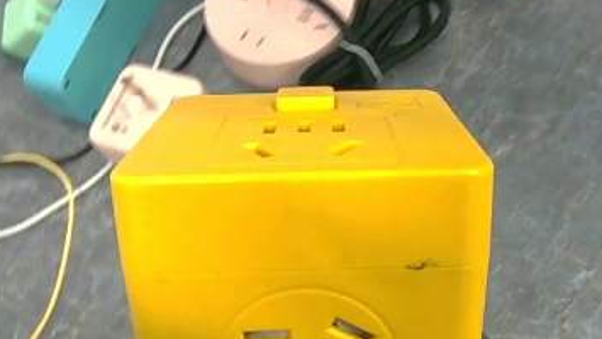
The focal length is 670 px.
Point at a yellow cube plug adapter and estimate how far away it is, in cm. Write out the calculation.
Location: (306, 227)
Opposite edges: (128, 285), (486, 278)
Size in the image = sqrt((486 - 128)**2 + (285 - 278)**2) = 358 px
Physical size ~ 5.7 cm
Depth = focal length * physical size / size in the image = 670 * 5.7 / 358 = 10.7 cm
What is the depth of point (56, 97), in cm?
42.5
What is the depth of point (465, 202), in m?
0.100
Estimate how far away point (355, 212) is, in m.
0.100
